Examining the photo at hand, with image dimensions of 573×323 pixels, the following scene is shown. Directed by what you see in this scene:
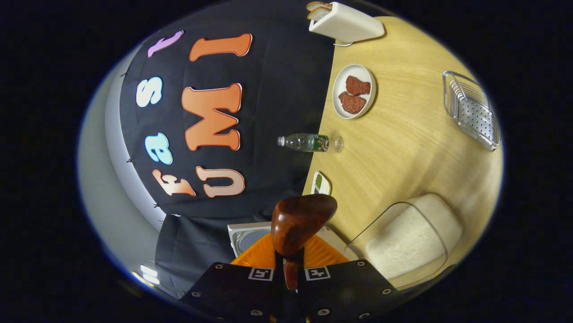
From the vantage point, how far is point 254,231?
1.390 feet

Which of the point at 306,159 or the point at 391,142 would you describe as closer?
the point at 391,142

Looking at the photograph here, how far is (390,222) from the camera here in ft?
0.814

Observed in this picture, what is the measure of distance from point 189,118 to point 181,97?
5.39 inches

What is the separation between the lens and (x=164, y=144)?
595 mm

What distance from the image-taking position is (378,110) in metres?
0.292

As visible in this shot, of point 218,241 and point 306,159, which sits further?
point 218,241

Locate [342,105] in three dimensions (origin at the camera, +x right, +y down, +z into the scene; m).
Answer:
(0.187, -0.226, 0.423)

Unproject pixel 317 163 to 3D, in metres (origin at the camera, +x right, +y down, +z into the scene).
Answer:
(0.156, -0.010, 0.742)

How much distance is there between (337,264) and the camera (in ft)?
0.217

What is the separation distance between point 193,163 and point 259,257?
83.7 centimetres

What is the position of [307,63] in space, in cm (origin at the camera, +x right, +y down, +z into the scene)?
(9.2, -51.3, 49.2)

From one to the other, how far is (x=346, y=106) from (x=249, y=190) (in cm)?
82.2

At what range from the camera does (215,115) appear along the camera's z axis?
587 millimetres

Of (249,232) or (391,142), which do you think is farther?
(249,232)

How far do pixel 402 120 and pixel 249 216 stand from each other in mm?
1258

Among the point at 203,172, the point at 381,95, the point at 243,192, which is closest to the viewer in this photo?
the point at 381,95

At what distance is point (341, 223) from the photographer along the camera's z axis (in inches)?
19.02

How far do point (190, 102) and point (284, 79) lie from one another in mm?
460

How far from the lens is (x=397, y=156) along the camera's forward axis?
9.85 inches

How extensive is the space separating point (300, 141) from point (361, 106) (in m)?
0.220

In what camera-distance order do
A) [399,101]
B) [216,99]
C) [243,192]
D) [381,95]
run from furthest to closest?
[243,192]
[216,99]
[381,95]
[399,101]

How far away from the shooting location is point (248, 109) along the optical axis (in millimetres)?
606
